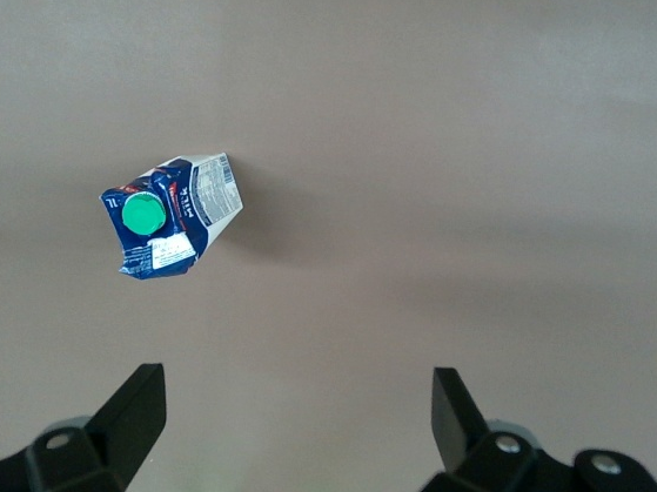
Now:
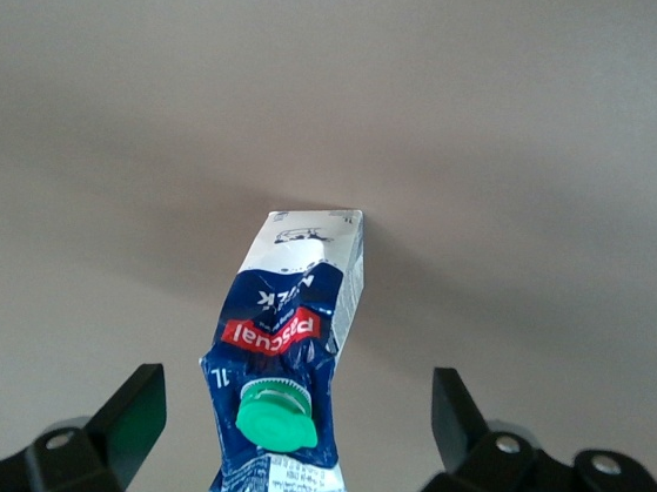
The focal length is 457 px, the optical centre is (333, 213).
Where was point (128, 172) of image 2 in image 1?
[71, 169]
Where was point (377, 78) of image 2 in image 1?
[209, 65]
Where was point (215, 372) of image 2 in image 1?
[108, 200]
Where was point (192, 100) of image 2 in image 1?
[101, 109]
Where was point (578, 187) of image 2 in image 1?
[355, 99]
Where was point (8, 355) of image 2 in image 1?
[12, 338]
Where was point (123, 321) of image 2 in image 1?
[90, 283]
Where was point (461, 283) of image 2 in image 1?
[307, 186]
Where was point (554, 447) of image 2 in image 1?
[421, 297]
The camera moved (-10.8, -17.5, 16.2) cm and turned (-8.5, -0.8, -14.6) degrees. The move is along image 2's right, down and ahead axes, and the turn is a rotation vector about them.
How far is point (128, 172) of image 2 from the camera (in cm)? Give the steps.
Match in image 1: (71, 169)
Lens distortion: small
Without the rotation = (71, 169) rotated by (8.5, 0.8, 14.6) degrees = (99, 34)
Shift in y = 34 - 172 = -138 px
Pixels from centre = 34 - 213 = -179 px
Depth = (focal length · move down - pixels from centre · move ahead) / shift = (457 · (-17.5) - (-179) · 16.2) / (-138) = (-7997.5 - (-2899.8)) / (-138) = -5097.7 / (-138) = 36.9 cm
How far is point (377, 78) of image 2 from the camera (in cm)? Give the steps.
Match in image 1: (209, 65)
Lens distortion: small
Without the rotation = (209, 65) rotated by (8.5, 0.8, 14.6) degrees = (261, -41)
Shift in y = -41 - 78 = -119 px
Pixels from centre = -41 - 213 = -254 px
Depth = (focal length · move down - pixels from centre · move ahead) / shift = (457 · (-17.5) - (-254) · 16.2) / (-119) = (-7997.5 - (-4114.8)) / (-119) = -3882.7 / (-119) = 32.6 cm
